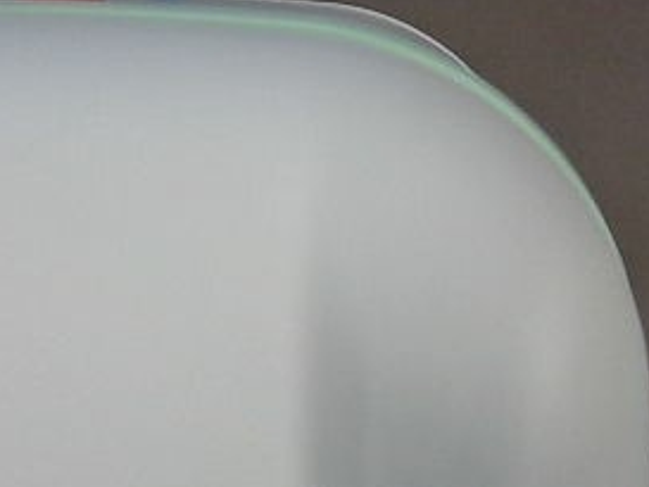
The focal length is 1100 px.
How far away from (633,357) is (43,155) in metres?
0.092

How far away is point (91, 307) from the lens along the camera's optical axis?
164 millimetres

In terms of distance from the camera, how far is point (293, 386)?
16.4cm

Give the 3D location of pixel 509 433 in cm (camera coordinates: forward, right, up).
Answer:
(16.2, 2.7, -2.8)

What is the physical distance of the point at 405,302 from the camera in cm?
16.0

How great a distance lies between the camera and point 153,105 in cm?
16.0

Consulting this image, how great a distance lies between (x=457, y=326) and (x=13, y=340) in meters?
0.066

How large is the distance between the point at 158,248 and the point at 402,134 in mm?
39

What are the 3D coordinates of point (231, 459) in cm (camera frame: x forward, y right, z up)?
(16.8, -1.4, -3.3)

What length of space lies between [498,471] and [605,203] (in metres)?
0.173

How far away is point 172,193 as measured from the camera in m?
0.160

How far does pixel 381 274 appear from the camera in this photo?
0.159m

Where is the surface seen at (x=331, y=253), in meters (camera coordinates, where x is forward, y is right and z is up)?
(0.159, 0.001, -0.001)

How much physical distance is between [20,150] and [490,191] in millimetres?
68

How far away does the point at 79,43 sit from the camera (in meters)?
0.167

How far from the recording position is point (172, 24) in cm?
17.2

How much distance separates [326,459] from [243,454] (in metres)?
0.013

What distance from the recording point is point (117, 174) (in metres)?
0.160
